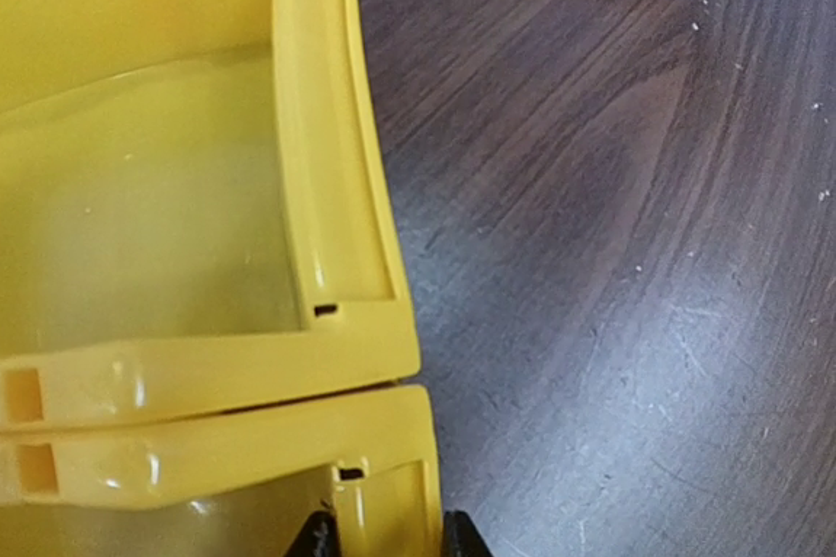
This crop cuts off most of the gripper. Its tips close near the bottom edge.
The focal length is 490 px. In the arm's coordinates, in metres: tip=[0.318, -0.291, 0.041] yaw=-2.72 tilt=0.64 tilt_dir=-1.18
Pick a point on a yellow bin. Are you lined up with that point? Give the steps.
Yellow bin: pixel (153, 236)
Going straight down, the gripper lands at: (388, 534)
Error right in the picture: about -0.068 m
Error up in the picture: about 0.072 m
Picture right, in the arm's axes = (cos(yaw), sin(yaw)) = (cos(-2.72), sin(-2.72)) = (-0.912, -0.409)
Picture up, in the arm's axes = (-sin(yaw), cos(yaw)) = (0.409, -0.912)
Move = error right * picture right + error up * picture up = -0.068 * (-0.912, -0.409) + 0.072 * (0.409, -0.912) = (0.091, -0.038) m
Goal = tip + move = (0.318, -0.291) + (0.091, -0.038) = (0.409, -0.329) m
Length of the move = sqrt(0.091^2 + (-0.038)^2) = 0.099 m
Lined up (within 0.02 m)? 0.099 >= 0.02, so no
